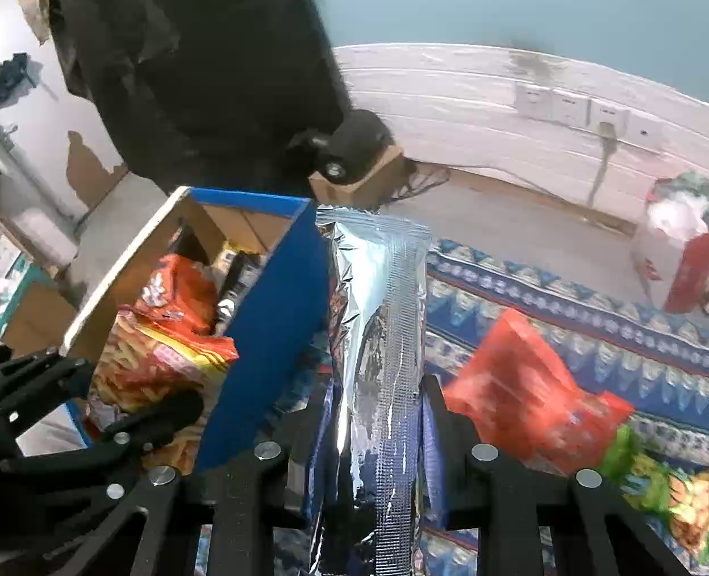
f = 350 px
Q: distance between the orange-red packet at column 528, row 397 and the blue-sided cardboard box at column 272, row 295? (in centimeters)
About 21.9 cm.
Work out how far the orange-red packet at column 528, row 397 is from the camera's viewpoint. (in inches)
About 9.1 in.
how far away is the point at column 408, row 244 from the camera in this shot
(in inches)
About 4.6 in.
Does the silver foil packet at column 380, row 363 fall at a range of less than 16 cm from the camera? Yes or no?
Yes.
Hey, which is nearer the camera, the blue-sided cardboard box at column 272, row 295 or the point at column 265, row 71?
The blue-sided cardboard box at column 272, row 295.
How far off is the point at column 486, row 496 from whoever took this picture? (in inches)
About 2.4 in.
